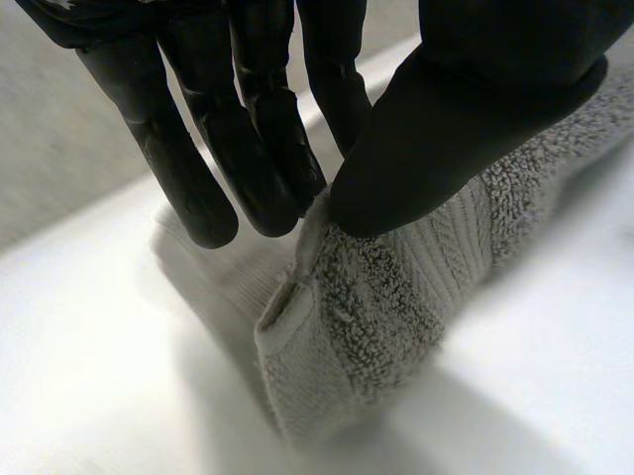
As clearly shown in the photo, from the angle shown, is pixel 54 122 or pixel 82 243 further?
pixel 54 122

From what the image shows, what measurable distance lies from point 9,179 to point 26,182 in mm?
20

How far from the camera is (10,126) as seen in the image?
1.831 ft

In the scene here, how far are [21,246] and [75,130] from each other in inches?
7.64

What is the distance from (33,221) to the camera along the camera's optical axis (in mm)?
600

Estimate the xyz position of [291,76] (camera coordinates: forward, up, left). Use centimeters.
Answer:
(76.7, 32.5, 5.2)

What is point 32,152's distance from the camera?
579mm

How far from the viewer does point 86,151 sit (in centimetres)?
61.6

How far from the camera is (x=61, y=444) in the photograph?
0.19 meters

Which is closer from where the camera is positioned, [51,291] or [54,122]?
[51,291]

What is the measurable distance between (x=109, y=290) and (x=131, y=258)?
4.4 cm

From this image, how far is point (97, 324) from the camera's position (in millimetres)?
271

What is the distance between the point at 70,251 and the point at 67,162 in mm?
244

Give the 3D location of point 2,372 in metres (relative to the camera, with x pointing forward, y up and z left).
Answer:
(0.263, -0.090, 0.215)

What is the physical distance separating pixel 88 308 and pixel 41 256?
237 millimetres

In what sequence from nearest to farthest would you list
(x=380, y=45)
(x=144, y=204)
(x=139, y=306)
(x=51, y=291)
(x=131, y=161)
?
(x=139, y=306)
(x=51, y=291)
(x=144, y=204)
(x=131, y=161)
(x=380, y=45)

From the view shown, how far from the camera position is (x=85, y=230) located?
0.50 m

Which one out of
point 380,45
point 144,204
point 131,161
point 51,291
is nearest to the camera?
point 51,291

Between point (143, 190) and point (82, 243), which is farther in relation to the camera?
point (143, 190)

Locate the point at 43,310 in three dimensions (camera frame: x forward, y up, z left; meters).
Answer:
(0.325, -0.059, 0.232)

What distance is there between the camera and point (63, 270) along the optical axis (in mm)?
390

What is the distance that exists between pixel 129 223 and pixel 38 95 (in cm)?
30.0

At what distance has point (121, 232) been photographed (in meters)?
0.43
